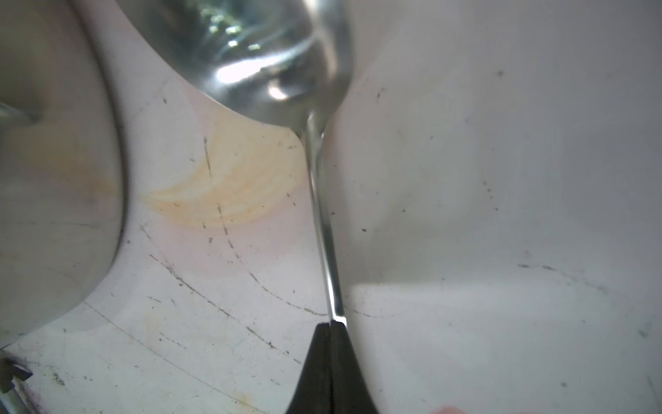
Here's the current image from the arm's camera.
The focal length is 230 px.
I'd like the distance from the camera to pixel (382,202). Answer in a sentence.
It's about 10.1cm away.

dist pixel (233,350) to pixel (411,170)? Tell me briefly.
Looks like 14.3cm.

Ranking pixel (523,136) and pixel (201,82) by distance from the camera, which comes out farther? Answer in a sentence.
Pixel (201,82) is the farther one.

Compare the depth of pixel (233,364) and pixel (411,170); which is closer to the camera? Tell me briefly.
Looks like pixel (411,170).

depth of pixel (532,380)
Tell me briefly.
About 10.3cm from the camera.

